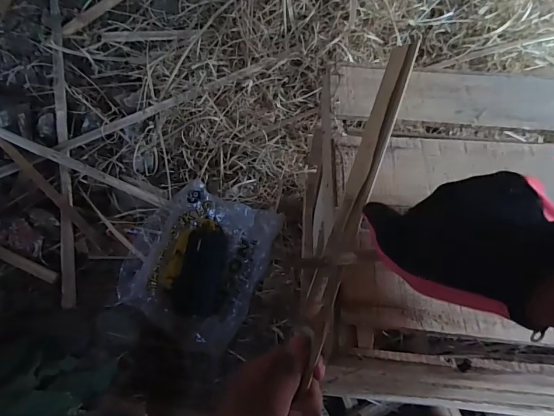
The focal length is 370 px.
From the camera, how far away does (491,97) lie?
18.46 inches

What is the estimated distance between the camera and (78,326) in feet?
2.143

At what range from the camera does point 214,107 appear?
0.843 metres

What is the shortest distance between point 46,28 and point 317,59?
729 mm

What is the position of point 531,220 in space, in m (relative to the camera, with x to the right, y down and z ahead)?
(0.171, 0.009, 0.263)

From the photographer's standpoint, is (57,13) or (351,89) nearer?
(351,89)

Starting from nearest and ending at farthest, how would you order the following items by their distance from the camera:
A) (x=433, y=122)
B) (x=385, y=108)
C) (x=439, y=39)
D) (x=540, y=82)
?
(x=385, y=108) → (x=433, y=122) → (x=540, y=82) → (x=439, y=39)

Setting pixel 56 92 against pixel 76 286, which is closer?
pixel 76 286

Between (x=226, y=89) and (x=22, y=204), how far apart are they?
51.9 centimetres

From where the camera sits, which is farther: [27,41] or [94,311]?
[27,41]

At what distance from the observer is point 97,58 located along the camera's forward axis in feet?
3.139

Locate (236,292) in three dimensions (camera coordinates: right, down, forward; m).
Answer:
(-0.079, 0.159, 0.688)

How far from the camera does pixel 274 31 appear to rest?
896 millimetres

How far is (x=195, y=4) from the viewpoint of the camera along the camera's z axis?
3.229ft

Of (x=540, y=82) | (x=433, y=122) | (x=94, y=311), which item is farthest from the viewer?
(x=94, y=311)

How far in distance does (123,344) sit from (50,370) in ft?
0.385

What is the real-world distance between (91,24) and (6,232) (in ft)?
2.059

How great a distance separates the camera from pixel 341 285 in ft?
1.071

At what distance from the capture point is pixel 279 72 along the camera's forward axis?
0.869 metres

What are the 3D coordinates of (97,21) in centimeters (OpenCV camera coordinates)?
(-50.8, -52.5, 99.8)

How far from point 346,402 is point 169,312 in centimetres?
34.4

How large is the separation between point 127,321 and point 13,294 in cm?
23.4

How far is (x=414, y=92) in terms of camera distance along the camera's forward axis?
467 millimetres
